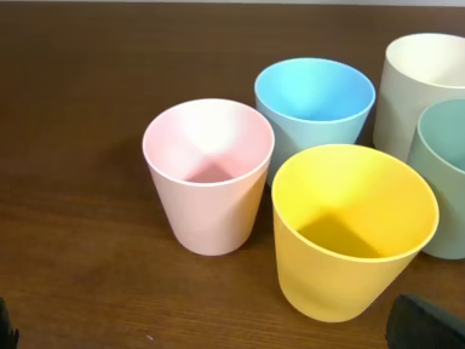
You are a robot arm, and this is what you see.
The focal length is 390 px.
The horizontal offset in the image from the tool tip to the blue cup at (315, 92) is 0.082 m right.
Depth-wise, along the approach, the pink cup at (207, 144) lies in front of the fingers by 0.181 m.
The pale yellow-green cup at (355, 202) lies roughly 0.165 m from the fingertips.
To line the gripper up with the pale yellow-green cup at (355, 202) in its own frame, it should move 0.089 m right and 0.043 m down.
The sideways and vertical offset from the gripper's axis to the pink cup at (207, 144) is 0.002 m right and 0.026 m down.
